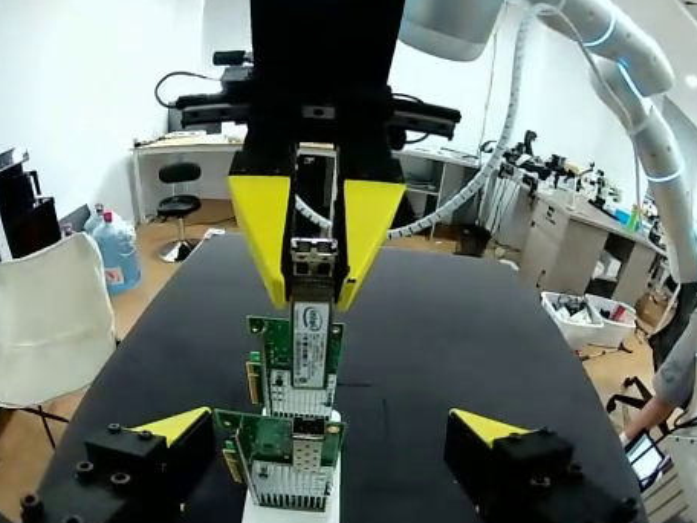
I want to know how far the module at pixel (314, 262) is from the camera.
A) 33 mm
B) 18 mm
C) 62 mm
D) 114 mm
D
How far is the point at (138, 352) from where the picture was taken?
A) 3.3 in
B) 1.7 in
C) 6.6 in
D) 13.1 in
D
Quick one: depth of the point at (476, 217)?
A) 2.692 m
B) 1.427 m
A
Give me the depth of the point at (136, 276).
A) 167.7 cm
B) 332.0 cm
A
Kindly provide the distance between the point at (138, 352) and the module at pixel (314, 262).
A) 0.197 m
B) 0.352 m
B
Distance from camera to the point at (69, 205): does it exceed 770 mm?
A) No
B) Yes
B
